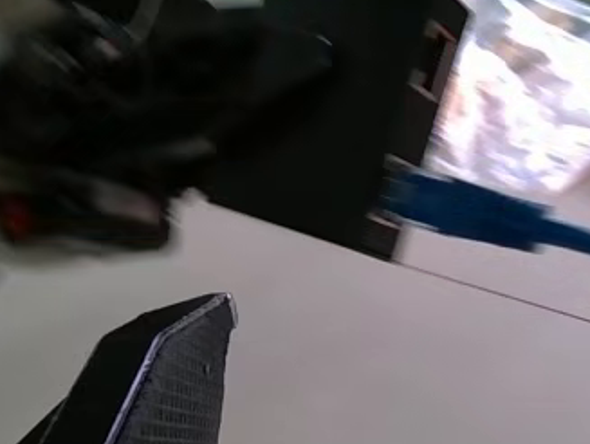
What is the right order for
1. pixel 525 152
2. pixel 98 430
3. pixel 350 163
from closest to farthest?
1. pixel 98 430
2. pixel 350 163
3. pixel 525 152

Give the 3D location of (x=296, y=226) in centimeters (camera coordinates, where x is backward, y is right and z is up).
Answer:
(-16.8, 0.1, -0.1)

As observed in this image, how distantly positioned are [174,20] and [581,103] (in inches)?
16.93

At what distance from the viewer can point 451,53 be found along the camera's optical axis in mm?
161

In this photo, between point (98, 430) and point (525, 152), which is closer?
point (98, 430)

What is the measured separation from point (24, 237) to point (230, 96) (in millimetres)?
78

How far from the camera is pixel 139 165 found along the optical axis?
0.183m

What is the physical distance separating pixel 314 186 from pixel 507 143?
38.5 cm

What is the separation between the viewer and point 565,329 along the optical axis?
317mm

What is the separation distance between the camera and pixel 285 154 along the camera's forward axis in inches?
6.55

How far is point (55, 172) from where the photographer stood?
0.191 metres

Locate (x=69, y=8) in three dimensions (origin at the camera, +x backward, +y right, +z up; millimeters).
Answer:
(-184, -54, 51)

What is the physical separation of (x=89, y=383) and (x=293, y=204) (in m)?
0.098

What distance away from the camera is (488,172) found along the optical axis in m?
0.494

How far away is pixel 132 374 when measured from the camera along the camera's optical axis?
7.4 centimetres

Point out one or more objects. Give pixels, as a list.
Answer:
- blue Ethernet cable [484,213]

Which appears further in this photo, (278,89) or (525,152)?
(525,152)

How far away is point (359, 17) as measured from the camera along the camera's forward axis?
16.4 centimetres
